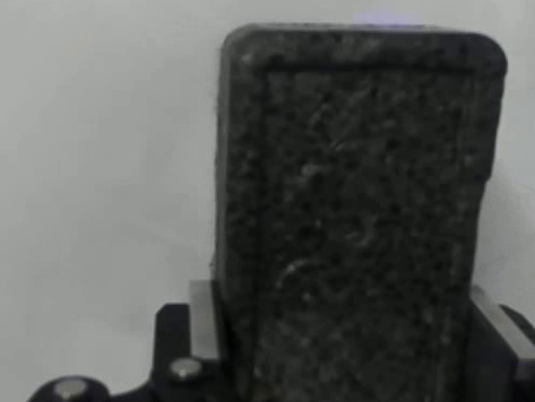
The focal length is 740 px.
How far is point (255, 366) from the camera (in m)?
0.147
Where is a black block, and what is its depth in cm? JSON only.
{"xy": [360, 246], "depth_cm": 14.1}
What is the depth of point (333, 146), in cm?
13.5
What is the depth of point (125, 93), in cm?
17.8
